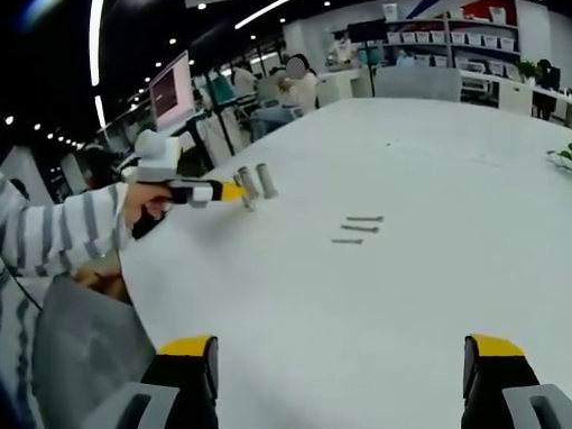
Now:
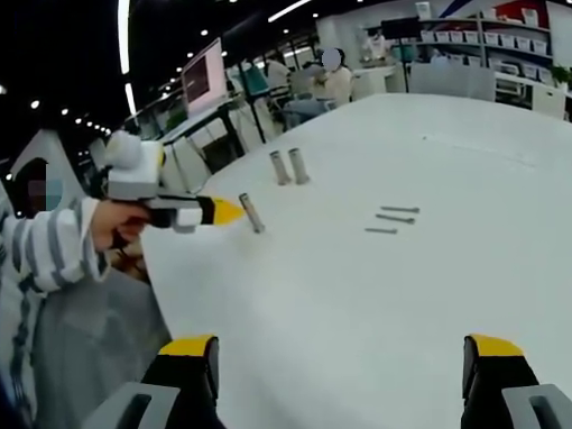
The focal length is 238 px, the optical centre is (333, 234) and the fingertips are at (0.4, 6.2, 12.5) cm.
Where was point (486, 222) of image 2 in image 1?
[451, 226]
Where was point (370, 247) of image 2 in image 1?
[339, 258]
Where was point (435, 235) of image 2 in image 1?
[402, 241]
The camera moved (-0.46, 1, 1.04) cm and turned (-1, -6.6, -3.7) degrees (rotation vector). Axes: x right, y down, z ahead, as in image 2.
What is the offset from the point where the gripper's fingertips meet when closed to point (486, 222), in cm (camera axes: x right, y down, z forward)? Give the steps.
In image 1: (451, 226)
Lens distortion: too large to triangulate
Depth ≈ 25.4 cm
Right of the camera ≈ 19.1 cm
Down from the camera ≈ -1.4 cm
Offset = (right, down, depth) - fingertips = (19.1, -1.4, 25.4) - (0.4, 6.2, 12.5) = (18.7, -7.6, 12.9) cm
Is that point where the fingertips would close? no
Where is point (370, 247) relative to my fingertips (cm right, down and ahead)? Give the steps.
In image 1: (339, 258)
Lens distortion: small
Corrected for the turn = (339, 258) rotated by (1, 6.6, 3.7) degrees = (365, 255)
Shift in y = 255 - 247 = 8 px, too small to triangulate
Depth ≈ 27.0 cm
Right of the camera = (x - centre x) * depth / focal length = (370 - 333) * 27.0 / 238 = 4.2 cm
Down from the camera = (y - centre y) * depth / focal length = (247 - 234) * 27.0 / 238 = 1.5 cm
Offset = (right, down, depth) - fingertips = (4.2, 1.5, 27.0) - (0.4, 6.2, 12.5) = (3.8, -4.7, 14.5) cm
Is that point where the fingertips would close? no
